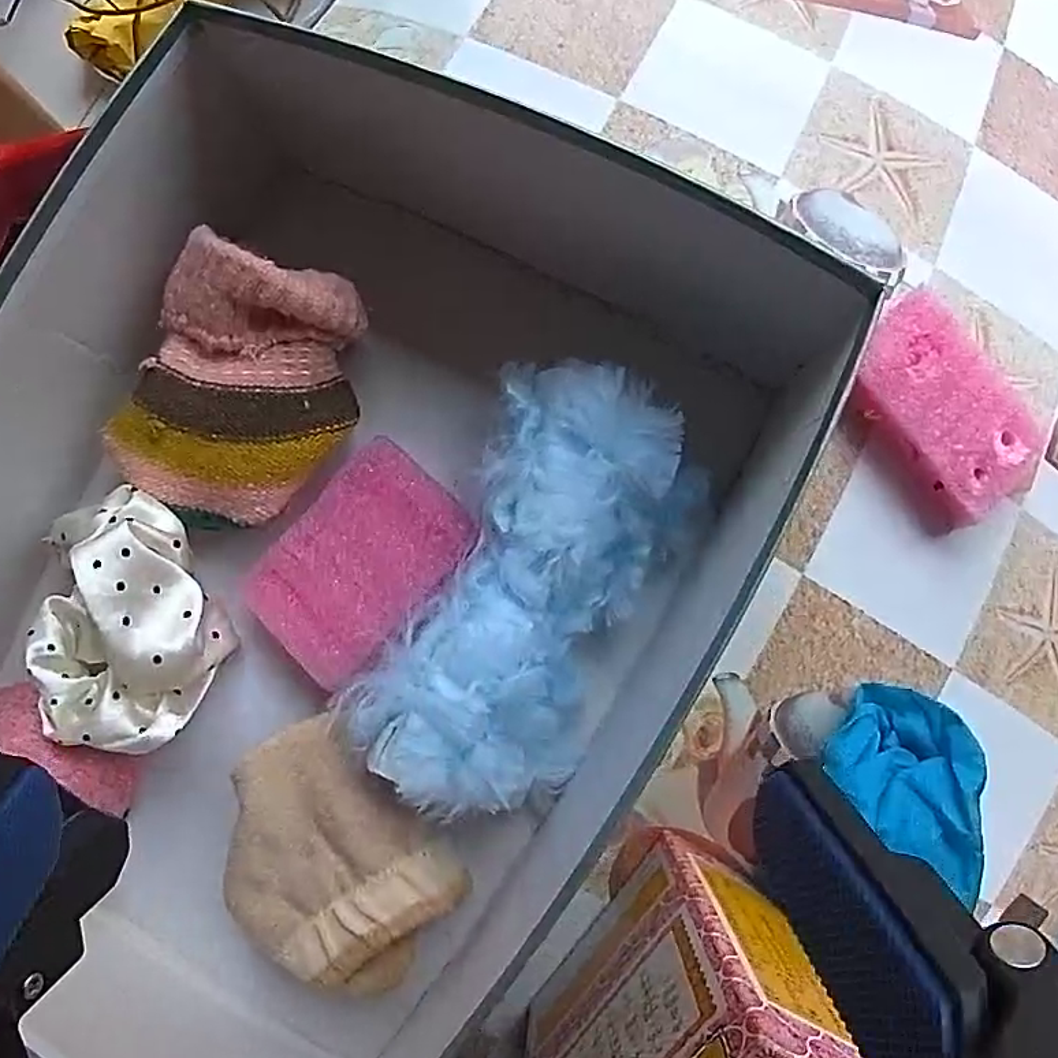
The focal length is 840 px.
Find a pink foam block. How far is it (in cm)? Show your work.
Position in the image: (383, 533)
Endpoints: (281, 644), (434, 480)
Span in the image = √((434 - 281)² + (644 - 480)²) = 224 px
Real span ≈ 6.9 cm
Distance from the camera = focal length × real span / span in the image = 840 × 6.9 / 224 = 25.9 cm
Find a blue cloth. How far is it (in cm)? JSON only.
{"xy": [908, 762], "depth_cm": 20.8}
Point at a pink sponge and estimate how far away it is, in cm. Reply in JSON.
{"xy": [938, 398], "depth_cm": 22.9}
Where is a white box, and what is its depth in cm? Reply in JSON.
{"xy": [490, 231], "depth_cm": 26.6}
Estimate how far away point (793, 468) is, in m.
0.174
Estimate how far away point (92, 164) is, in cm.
21.1
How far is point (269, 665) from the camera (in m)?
0.278
